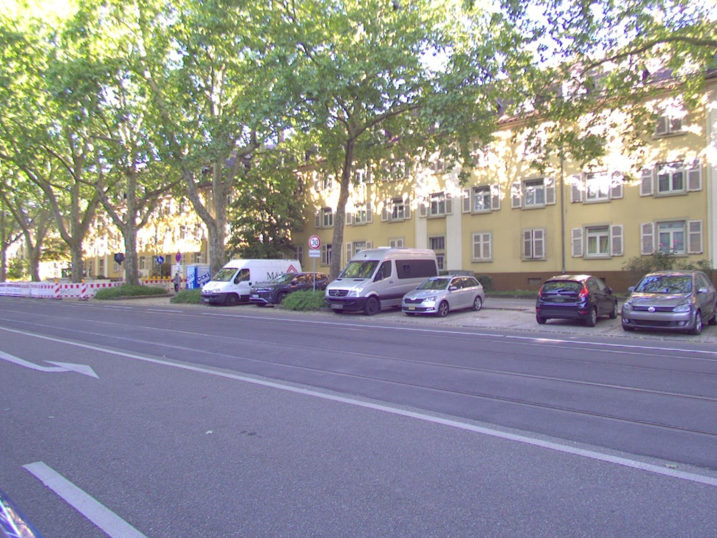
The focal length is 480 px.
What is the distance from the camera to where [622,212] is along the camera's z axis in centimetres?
2449

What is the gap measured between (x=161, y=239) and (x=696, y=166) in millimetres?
50922

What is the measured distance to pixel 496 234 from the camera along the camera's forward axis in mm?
29162

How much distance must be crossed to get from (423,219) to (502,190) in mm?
5790

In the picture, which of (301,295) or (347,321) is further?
(301,295)

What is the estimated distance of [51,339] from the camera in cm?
1219

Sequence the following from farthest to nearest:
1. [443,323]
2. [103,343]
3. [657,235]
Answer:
[657,235] > [443,323] > [103,343]

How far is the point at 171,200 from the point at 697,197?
4883 centimetres

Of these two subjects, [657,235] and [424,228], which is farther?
[424,228]

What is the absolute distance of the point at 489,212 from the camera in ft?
96.6

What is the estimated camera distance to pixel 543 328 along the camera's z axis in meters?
13.9

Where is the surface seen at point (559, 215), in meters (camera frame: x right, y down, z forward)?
(11.33, -2.94, 26.65)

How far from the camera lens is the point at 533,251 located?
2738 centimetres

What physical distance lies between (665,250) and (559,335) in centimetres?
1598

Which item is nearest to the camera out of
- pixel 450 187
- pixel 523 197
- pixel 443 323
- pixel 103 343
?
pixel 103 343

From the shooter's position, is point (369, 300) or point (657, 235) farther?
point (657, 235)

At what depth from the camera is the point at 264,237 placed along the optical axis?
39471 mm

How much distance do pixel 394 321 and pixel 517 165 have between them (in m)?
16.1

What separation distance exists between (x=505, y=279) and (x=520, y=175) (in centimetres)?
605

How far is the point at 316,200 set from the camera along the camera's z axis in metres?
39.8

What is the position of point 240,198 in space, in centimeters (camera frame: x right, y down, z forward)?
(-937, -544, 3897)

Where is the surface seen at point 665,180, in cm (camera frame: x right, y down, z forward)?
(1551, -435, 2363)

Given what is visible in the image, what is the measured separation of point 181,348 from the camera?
9.94m
